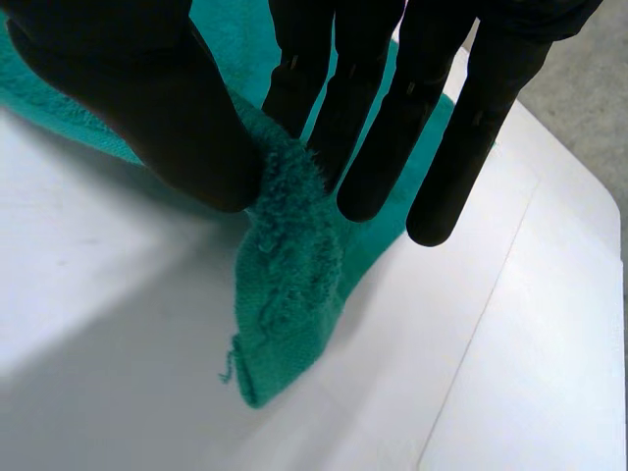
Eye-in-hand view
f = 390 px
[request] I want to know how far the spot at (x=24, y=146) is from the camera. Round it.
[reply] The spot at (x=24, y=146) is at a depth of 0.17 m.
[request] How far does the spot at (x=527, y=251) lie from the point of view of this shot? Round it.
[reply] The distance between the lens and the spot at (x=527, y=251) is 0.32 m.
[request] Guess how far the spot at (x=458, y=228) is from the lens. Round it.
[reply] The depth of the spot at (x=458, y=228) is 0.29 m.
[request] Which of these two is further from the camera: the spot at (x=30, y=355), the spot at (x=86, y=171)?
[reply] Of the spot at (x=30, y=355) and the spot at (x=86, y=171), the more distant from the viewpoint is the spot at (x=86, y=171).
